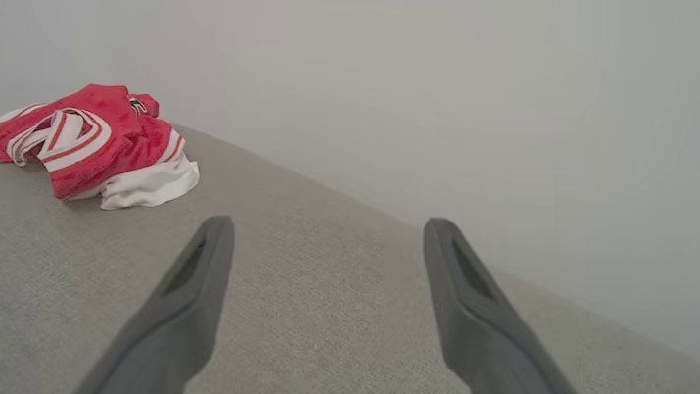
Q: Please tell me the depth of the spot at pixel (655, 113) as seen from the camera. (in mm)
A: 478 millimeters, roughly.
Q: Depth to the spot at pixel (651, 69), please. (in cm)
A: 46.2 centimeters.
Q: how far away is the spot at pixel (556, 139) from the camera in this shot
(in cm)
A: 53.4 centimeters.
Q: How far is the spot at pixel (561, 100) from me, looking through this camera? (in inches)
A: About 20.2 inches from the camera.
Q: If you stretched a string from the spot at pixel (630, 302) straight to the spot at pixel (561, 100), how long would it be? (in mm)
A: 246 millimeters
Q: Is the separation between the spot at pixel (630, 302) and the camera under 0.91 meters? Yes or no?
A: yes
